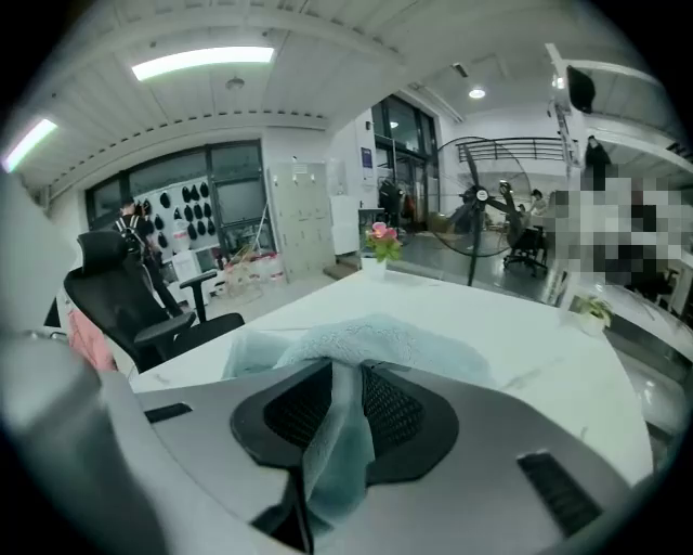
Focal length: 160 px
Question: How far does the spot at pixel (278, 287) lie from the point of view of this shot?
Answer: about 243 cm

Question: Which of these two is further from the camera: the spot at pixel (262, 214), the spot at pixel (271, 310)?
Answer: the spot at pixel (262, 214)

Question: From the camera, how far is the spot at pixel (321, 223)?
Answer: about 259 cm

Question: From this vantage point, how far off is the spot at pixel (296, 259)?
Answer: about 254 cm

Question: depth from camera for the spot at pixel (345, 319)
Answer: about 31 cm

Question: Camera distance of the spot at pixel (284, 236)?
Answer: about 234 cm

